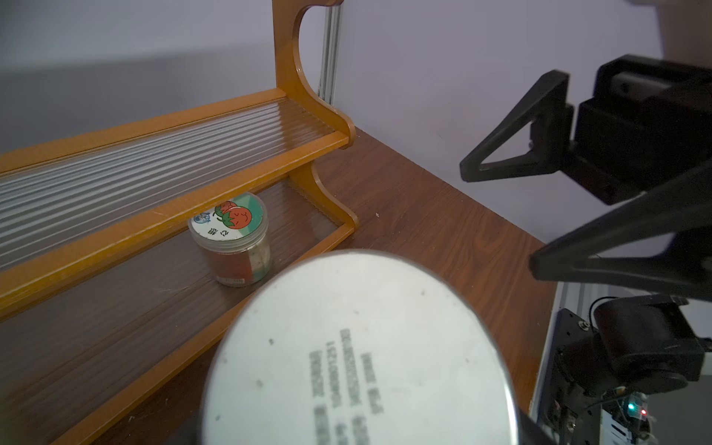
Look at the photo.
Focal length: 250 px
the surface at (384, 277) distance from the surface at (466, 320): 1 inch
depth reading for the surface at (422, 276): 3 inches
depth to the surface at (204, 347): 11 inches
